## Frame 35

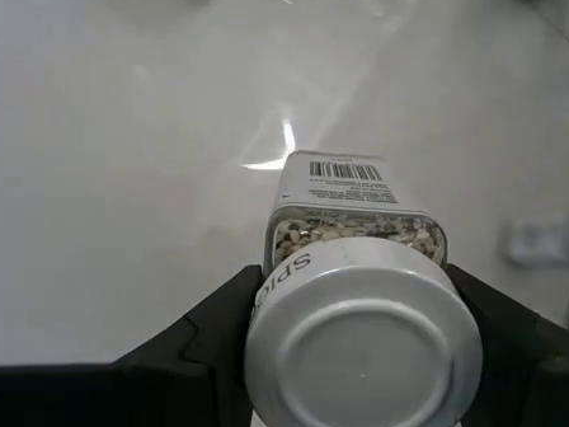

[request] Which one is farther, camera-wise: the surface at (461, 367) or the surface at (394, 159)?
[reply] the surface at (394, 159)
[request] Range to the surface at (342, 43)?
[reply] approx. 38.2 cm
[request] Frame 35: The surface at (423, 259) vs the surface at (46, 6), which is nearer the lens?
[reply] the surface at (423, 259)
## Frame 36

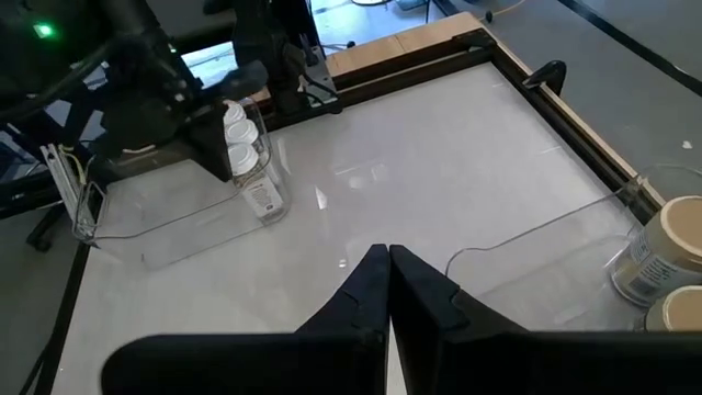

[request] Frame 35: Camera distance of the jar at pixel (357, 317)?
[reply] approx. 7.2 cm
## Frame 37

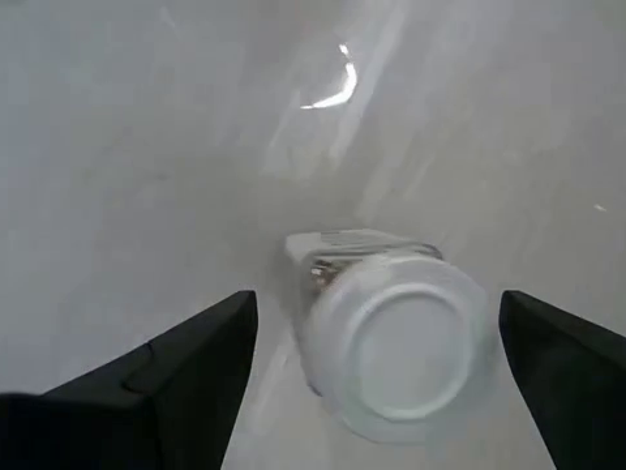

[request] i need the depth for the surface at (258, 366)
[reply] approx. 20.2 cm
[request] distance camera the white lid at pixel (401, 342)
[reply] approx. 9.5 cm
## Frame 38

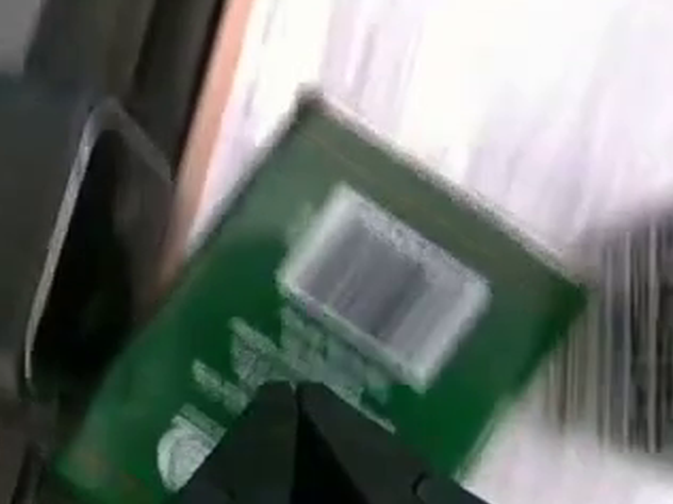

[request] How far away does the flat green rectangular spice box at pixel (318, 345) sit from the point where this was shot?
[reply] approx. 10.2 cm
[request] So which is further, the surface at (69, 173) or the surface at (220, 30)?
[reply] the surface at (220, 30)
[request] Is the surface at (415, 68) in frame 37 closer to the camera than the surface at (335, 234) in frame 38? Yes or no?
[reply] no
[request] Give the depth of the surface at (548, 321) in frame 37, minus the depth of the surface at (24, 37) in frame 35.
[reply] -22.8 cm
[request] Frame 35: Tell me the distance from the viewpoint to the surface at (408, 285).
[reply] approx. 7.1 cm
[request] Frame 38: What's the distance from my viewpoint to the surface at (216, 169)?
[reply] approx. 13.3 cm
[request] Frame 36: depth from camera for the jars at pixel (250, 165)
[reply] approx. 44.0 cm
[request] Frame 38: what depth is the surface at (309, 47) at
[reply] approx. 14.6 cm
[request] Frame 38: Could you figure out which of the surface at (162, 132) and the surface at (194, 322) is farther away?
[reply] the surface at (162, 132)
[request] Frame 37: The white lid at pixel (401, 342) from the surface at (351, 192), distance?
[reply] approx. 11.4 cm
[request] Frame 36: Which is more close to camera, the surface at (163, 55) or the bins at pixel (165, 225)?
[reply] the surface at (163, 55)
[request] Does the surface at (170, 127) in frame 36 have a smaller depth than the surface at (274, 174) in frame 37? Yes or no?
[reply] no
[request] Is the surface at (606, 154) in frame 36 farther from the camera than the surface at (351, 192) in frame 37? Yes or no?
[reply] yes
